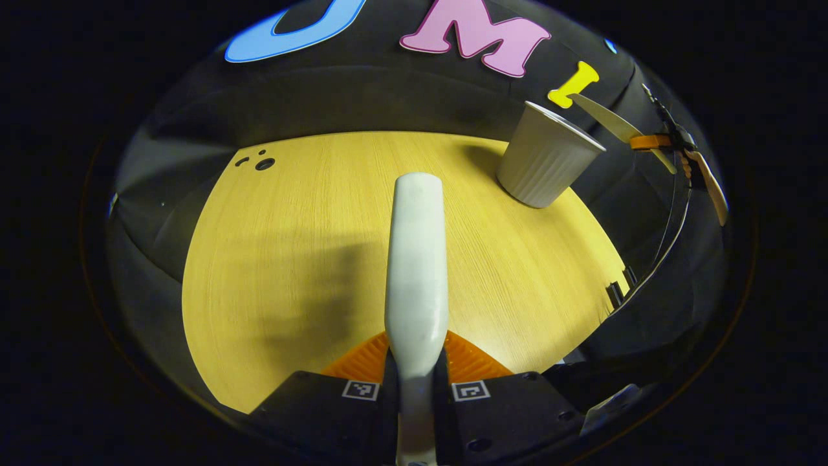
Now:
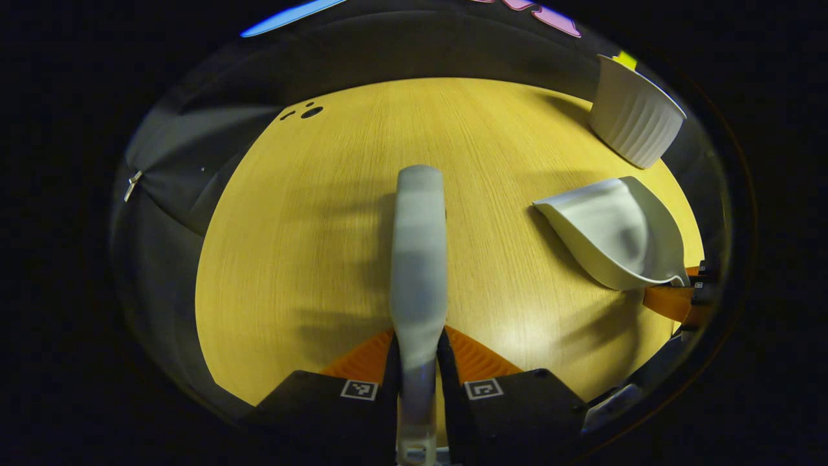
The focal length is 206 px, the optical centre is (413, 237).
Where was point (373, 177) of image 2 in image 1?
[327, 233]
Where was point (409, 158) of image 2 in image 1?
[351, 217]
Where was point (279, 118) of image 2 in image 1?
[234, 163]
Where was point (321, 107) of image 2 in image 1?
[272, 158]
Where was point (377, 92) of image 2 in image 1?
[322, 145]
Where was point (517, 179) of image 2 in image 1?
hidden
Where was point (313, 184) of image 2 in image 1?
[279, 236]
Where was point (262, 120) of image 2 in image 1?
[218, 159]
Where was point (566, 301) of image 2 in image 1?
[471, 309]
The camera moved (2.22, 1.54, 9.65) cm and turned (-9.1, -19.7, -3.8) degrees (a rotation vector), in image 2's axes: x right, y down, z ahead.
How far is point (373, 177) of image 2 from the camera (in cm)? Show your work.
In image 1: (327, 233)
Lens distortion: too large to triangulate
Depth ≈ 22.1 cm
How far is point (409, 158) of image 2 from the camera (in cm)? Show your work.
In image 1: (351, 217)
Lens distortion: too large to triangulate
Depth ≈ 22.9 cm
